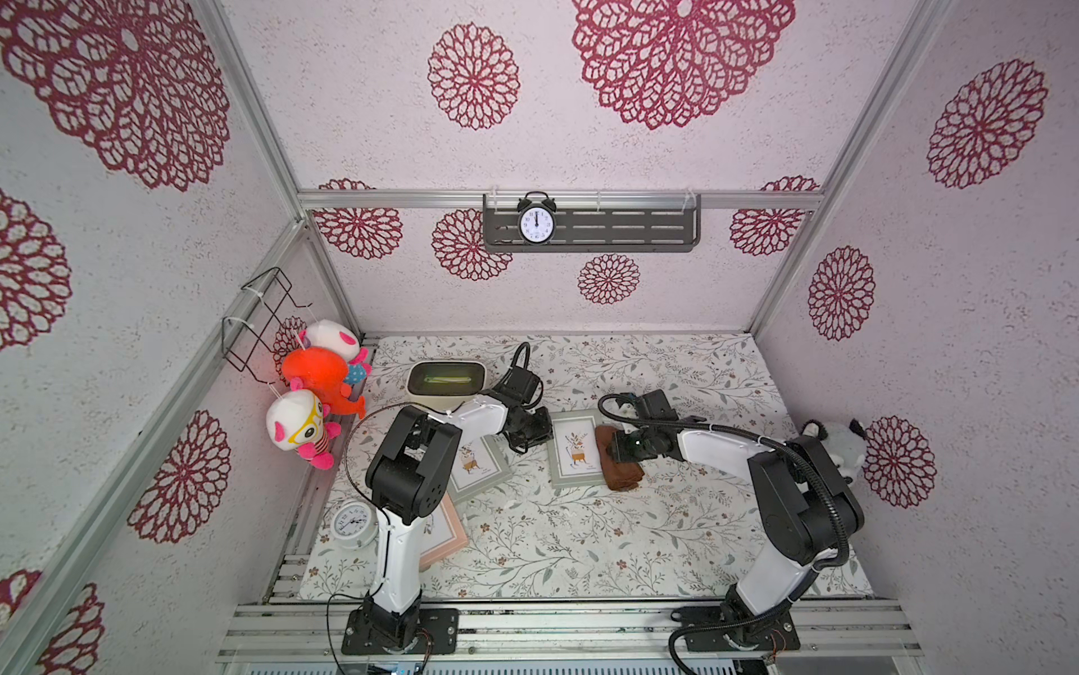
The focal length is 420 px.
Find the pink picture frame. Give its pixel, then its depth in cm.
(444, 534), 86.2 cm
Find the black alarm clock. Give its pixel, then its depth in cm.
(536, 221), 91.3 cm
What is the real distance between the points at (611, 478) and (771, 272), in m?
0.72
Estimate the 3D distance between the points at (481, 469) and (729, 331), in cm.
84.8
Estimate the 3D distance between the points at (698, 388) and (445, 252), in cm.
75.3
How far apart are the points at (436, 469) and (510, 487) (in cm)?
42.3
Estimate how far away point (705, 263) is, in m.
1.11
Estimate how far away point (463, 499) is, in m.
0.91
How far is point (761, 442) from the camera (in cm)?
55.2
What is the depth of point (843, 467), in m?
0.77
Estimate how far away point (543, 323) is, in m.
1.27
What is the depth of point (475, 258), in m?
1.09
